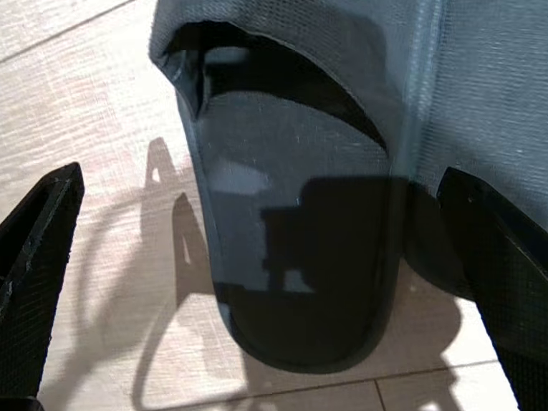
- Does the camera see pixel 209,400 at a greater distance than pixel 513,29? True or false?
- true
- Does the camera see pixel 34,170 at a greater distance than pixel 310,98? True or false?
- true
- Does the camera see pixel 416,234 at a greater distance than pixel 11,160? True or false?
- false
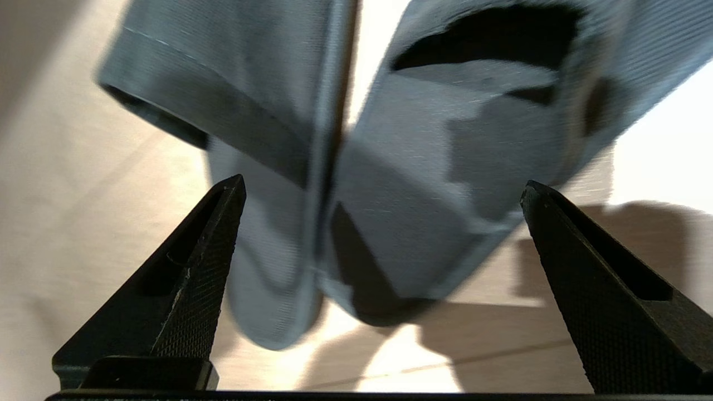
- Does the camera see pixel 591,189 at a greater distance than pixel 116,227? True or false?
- false
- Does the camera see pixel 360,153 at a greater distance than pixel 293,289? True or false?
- false
